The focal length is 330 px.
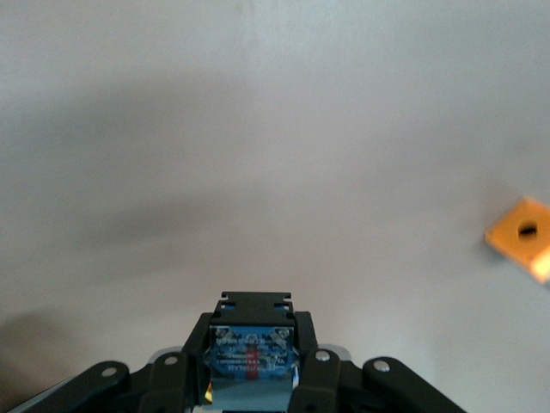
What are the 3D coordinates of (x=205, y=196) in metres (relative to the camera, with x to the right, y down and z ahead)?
(-0.077, -0.012, 0.362)

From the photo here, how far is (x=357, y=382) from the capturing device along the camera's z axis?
0.108 m

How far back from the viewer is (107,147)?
325 millimetres

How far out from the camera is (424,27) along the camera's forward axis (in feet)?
1.069

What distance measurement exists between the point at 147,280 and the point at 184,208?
0.103m

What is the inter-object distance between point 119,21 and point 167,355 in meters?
0.288

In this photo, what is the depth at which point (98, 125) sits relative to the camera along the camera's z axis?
12.42 inches

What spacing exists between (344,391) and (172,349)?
1.291 ft

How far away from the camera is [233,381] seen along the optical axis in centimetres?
13.2

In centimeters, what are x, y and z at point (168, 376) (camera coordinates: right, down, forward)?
(-3.5, 5.4, 10.6)

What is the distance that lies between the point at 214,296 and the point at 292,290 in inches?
3.94

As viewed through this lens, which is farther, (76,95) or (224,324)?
(76,95)

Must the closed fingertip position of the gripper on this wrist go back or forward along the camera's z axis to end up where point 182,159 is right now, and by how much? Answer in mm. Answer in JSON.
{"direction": "forward", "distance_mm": 178}

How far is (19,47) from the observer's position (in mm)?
281

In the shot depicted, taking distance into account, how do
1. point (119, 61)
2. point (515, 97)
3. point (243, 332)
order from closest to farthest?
point (243, 332) < point (119, 61) < point (515, 97)

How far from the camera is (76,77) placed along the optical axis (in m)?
0.296

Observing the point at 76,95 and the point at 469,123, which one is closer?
the point at 76,95

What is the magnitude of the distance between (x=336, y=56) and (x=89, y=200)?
11.40 inches

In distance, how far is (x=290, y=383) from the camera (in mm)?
133

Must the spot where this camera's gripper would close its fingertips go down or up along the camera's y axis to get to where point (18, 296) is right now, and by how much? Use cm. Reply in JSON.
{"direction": "down", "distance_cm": 4.1}

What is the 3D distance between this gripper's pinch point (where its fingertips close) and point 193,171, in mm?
222

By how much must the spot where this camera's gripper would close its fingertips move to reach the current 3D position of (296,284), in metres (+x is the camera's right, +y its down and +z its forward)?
(0.036, 0.039, 0.265)

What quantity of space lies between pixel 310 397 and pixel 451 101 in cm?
36.9

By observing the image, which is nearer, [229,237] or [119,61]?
[119,61]

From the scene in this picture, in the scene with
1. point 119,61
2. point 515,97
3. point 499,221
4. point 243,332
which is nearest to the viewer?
point 243,332

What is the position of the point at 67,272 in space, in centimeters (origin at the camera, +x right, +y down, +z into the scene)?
(-23.6, 7.3, 37.2)

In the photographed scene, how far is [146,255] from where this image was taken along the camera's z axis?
379mm
